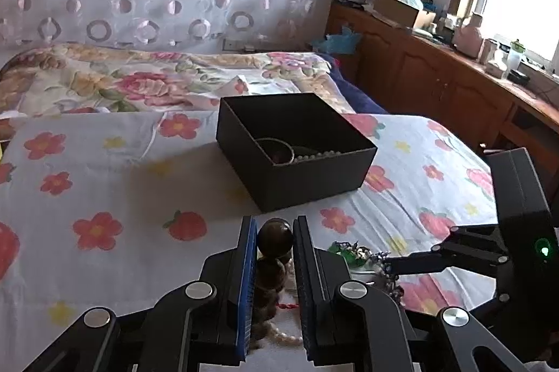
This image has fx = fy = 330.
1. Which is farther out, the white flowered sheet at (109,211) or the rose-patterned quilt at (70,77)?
rose-patterned quilt
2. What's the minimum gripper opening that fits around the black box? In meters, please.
0.145
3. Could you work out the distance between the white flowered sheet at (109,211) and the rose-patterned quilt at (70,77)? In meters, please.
0.938
